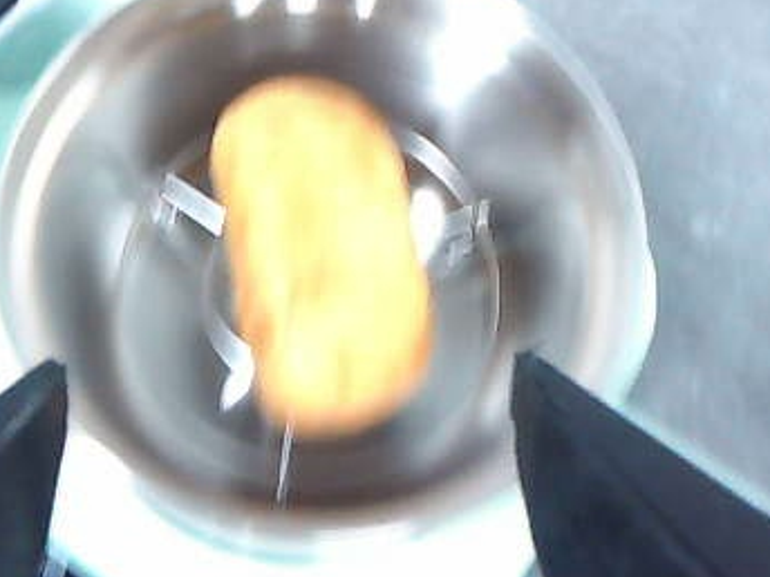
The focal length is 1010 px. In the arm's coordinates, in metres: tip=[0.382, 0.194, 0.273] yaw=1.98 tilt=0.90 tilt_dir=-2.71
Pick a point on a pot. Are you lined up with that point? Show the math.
Pot: pixel (540, 265)
Where the gripper would land if it went straight down: (300, 533)
Error right in the image ≈ 0.064 m
Error up in the image ≈ 0.072 m
Image right, in the arm's axes = (cos(yaw), sin(yaw)) = (cos(1.98), sin(1.98)) = (-0.398, 0.917)
Image up, in the arm's axes = (-sin(yaw), cos(yaw)) = (-0.917, -0.398)
Move = error right × image right + error up × image up = 0.064 × (-0.398, 0.917) + 0.072 × (-0.917, -0.398) = (-0.091, 0.030) m
Goal = tip + move = (0.382, 0.194) + (-0.091, 0.030) = (0.291, 0.224) m
Distance to move = √((-0.091)² + 0.030²) = 0.096 m
Lined up (within 0.02 m)? 0.096 ≥ 0.02, so no
